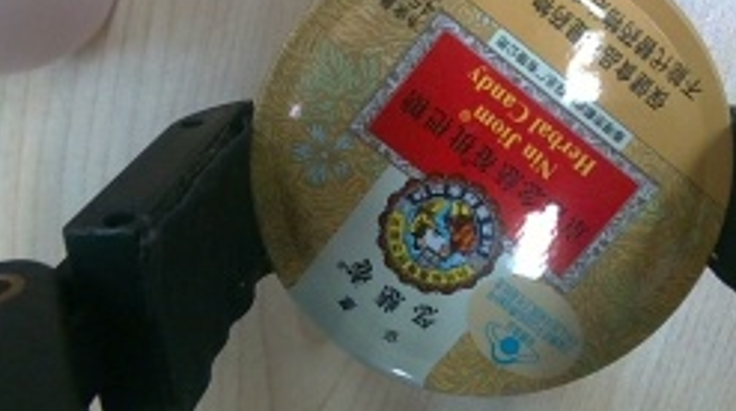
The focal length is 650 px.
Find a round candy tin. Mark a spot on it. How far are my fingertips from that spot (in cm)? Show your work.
Where the fingertips would meet: at (481, 168), depth ≈ 11.4 cm
Round candy tin: at (493, 147), depth ≈ 8.8 cm
Ahead = object depth − fingertip depth = 8.8 − 11.4 = -2.6 cm
Right of the fingertips ≈ -0.1 cm
Down from the fingertips ≈ -0.5 cm
Total distance = √(ahead² + right² + down²) = √((-2.6)² + (-0.1)² + (-0.5)²) = 2.6 cm
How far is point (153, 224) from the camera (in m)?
0.068
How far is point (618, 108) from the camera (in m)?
0.088
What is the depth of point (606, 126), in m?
0.088
